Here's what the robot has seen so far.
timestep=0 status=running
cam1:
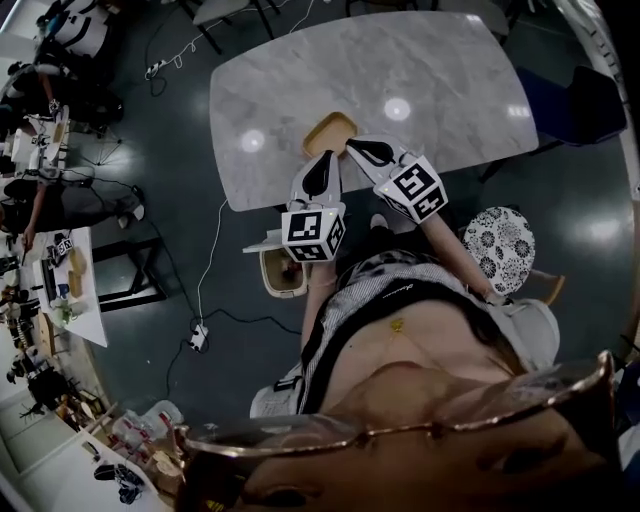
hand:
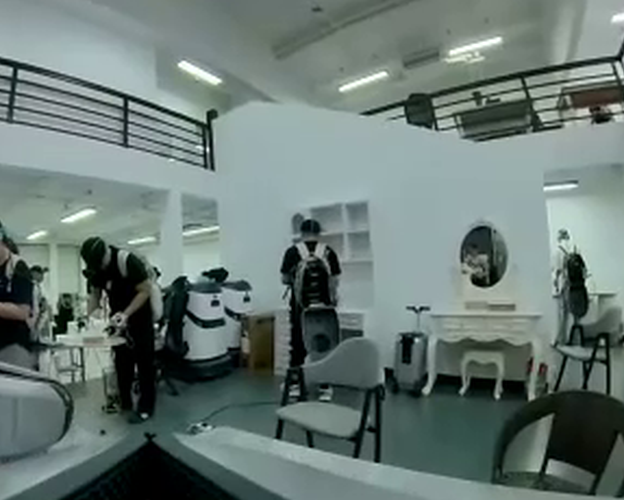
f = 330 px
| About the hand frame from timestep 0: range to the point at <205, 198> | 4.58 m |
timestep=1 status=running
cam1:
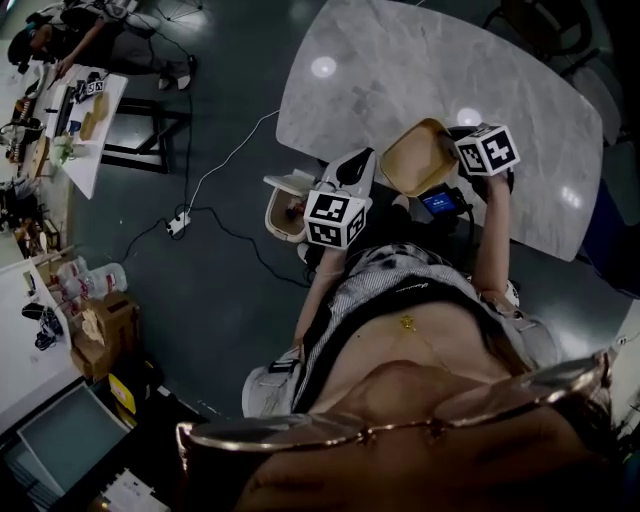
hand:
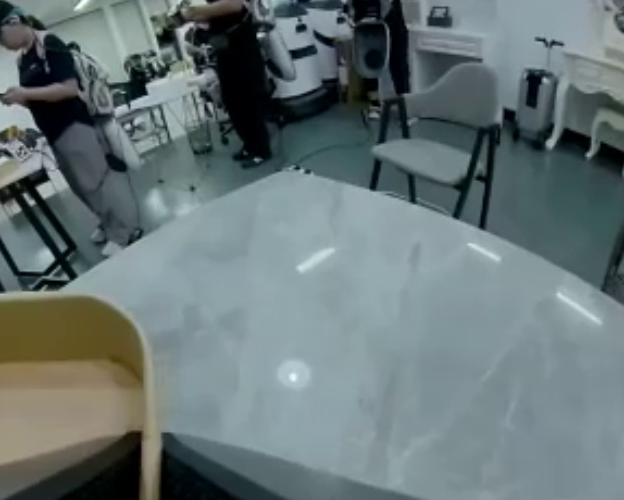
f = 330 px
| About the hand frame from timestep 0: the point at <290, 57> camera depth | 6.70 m |
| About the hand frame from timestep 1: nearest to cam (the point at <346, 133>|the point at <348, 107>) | The point at <346, 133> |
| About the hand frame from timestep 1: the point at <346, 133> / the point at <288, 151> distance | 0.55 m |
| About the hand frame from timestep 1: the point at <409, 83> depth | 3.05 m |
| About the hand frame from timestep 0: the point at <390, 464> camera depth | 1.87 m |
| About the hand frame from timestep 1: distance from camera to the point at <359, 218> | 0.58 m |
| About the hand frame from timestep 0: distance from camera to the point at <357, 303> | 3.65 m |
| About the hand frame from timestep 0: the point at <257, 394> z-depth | 2.86 m |
